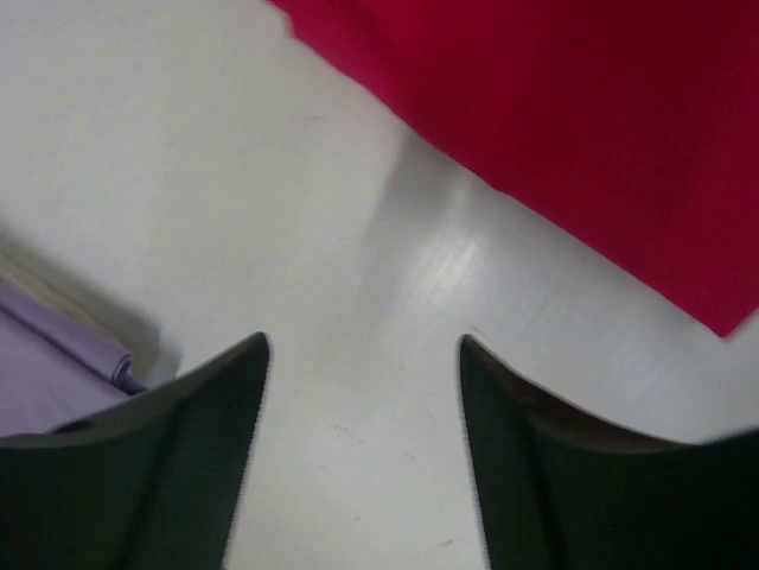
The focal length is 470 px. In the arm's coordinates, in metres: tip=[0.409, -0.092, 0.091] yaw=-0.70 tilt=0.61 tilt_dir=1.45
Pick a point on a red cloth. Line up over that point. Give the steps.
Red cloth: at (569, 131)
Spot straight below the gripper: (426, 267)
Error right in the picture ≈ 0.054 m
Error up in the picture ≈ 0.062 m
Picture right, in the arm's axes = (cos(yaw), sin(yaw)) = (cos(-0.70), sin(-0.70)) = (0.765, -0.644)
Picture up, in the arm's axes = (-sin(yaw), cos(yaw)) = (0.644, 0.765)
Move = error right * picture right + error up * picture up = 0.054 * (0.765, -0.644) + 0.062 * (0.644, 0.765) = (0.081, 0.013) m
New position = tip + move = (0.409, -0.092) + (0.081, 0.013) = (0.490, -0.079) m
Distance to move = sqrt(0.081^2 + 0.013^2) = 0.082 m
Lined up before the move (within 0.02 m)? 0.082 >= 0.02, so no
